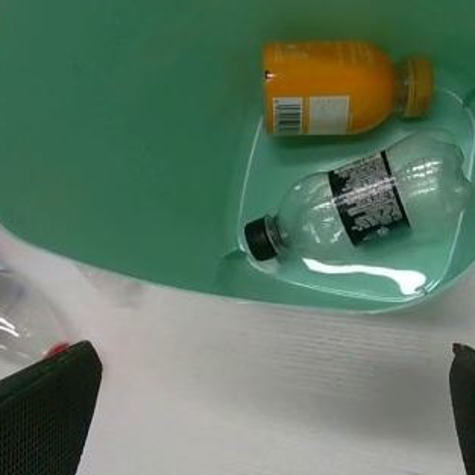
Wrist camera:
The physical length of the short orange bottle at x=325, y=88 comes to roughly 11.8 cm.
